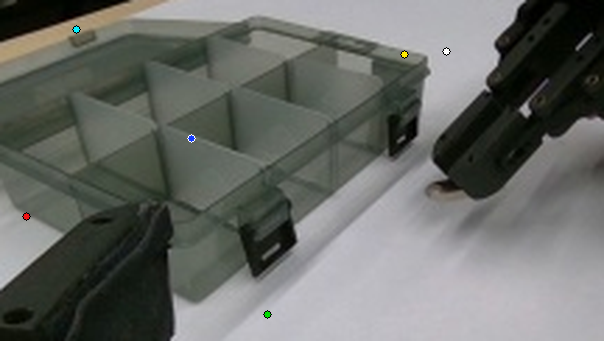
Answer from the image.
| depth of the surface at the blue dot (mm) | 275 |
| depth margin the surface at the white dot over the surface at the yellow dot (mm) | 111 |
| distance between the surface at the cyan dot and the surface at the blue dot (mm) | 354 |
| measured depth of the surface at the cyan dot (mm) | 576 |
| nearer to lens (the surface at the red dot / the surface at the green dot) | surface at the green dot |
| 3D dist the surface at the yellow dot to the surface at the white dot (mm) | 125 |
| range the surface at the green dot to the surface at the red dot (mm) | 138 |
